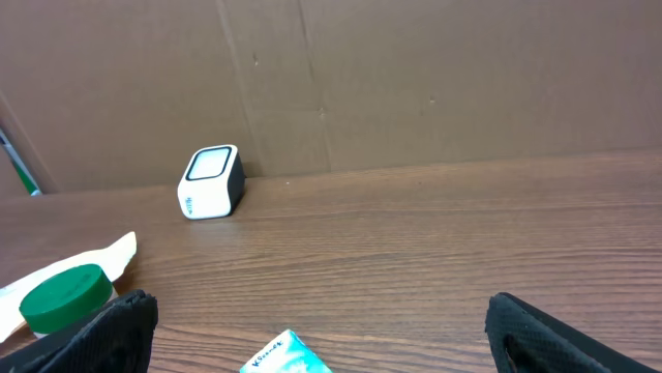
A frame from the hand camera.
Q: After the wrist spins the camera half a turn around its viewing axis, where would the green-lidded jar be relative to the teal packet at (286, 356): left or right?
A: right
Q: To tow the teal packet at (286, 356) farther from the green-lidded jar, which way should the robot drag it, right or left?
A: right
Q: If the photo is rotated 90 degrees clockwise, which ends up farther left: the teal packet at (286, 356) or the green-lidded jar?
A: the teal packet
